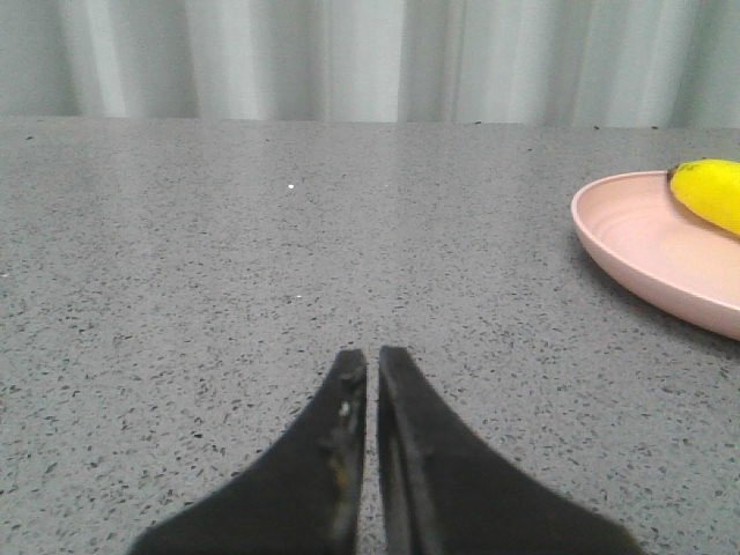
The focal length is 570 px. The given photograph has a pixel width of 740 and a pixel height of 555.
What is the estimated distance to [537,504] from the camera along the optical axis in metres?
0.060

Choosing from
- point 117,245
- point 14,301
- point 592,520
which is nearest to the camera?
point 592,520

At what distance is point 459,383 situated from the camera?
234mm

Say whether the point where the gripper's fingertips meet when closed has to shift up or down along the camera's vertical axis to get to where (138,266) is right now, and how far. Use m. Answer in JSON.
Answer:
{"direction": "up", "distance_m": 0.026}

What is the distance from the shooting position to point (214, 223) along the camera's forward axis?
1.227 feet

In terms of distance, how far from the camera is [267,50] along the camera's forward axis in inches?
24.22

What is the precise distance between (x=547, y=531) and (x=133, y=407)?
0.647ft

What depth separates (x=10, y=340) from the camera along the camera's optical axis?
0.830ft

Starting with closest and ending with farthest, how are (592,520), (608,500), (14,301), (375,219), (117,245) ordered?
1. (592,520)
2. (608,500)
3. (14,301)
4. (117,245)
5. (375,219)

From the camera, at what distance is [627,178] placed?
391 mm

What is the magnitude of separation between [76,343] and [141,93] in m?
0.456

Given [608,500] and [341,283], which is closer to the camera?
[608,500]

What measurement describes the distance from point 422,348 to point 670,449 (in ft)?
0.332

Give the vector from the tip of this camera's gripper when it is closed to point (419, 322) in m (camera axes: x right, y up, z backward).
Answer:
(0.024, 0.000, -0.158)

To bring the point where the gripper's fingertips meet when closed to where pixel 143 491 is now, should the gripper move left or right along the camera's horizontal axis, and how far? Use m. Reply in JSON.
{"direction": "left", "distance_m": 0.072}

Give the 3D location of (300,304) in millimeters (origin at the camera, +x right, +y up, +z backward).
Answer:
(-36, -25, -286)

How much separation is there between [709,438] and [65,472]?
0.738 ft

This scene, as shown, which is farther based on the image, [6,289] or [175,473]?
[6,289]

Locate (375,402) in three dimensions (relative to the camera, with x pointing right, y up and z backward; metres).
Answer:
(0.001, -0.026, -0.101)

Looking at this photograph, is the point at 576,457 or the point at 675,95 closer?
the point at 576,457

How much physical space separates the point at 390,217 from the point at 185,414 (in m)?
0.212

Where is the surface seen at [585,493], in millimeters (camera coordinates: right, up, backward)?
(70, -77, -187)

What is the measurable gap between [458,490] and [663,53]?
0.662m

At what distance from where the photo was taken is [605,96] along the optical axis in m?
0.642

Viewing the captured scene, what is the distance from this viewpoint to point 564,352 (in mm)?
255

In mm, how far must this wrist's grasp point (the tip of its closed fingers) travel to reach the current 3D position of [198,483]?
98

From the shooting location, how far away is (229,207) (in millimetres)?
399
